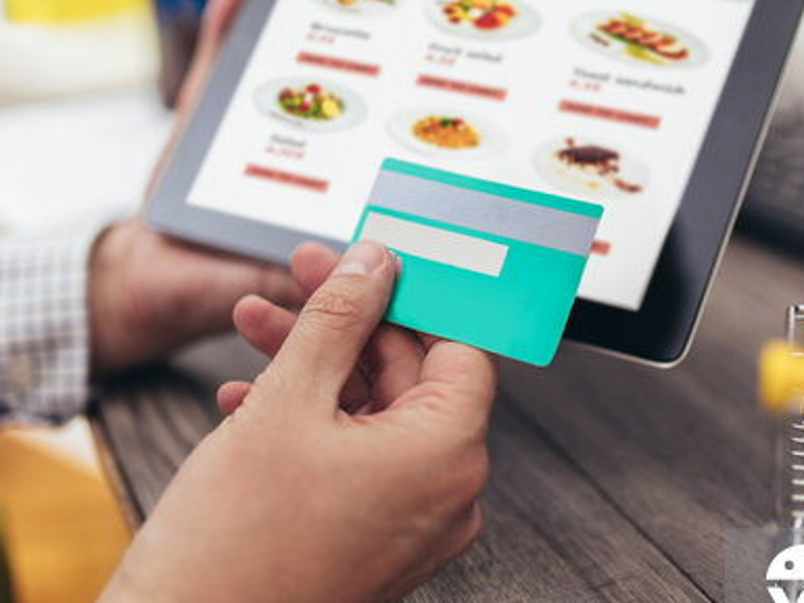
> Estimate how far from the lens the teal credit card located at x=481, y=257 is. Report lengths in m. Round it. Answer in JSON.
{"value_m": 0.43}
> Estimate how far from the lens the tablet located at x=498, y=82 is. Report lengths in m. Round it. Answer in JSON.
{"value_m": 0.50}
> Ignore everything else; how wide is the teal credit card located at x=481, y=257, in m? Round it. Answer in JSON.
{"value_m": 0.08}
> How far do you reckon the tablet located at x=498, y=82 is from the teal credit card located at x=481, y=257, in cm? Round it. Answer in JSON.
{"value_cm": 10}
